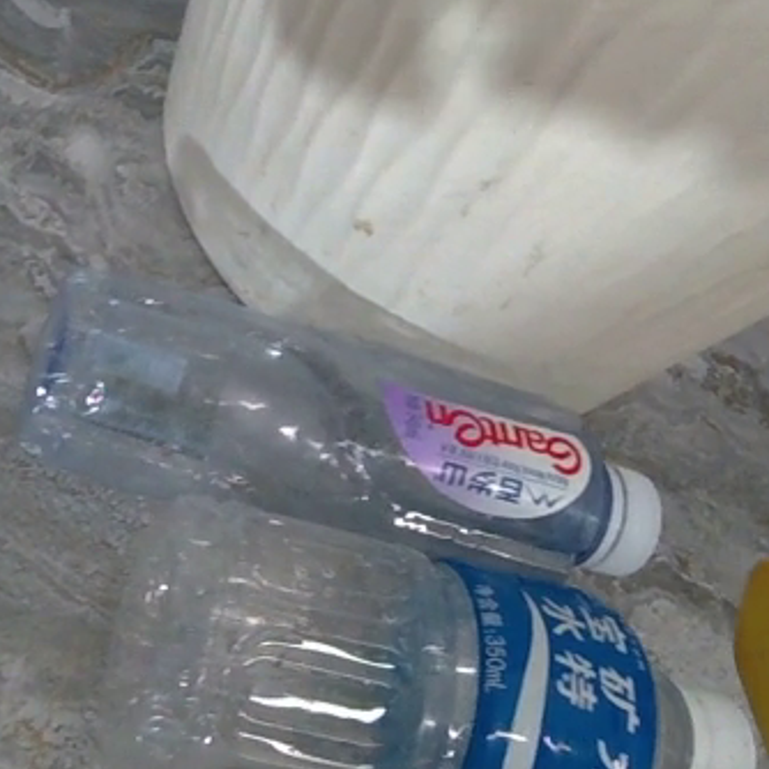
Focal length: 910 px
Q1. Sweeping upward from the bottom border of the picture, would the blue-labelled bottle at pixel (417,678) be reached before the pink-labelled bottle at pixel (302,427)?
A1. Yes.

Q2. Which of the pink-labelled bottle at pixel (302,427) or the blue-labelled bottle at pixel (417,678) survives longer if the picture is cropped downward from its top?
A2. The blue-labelled bottle.

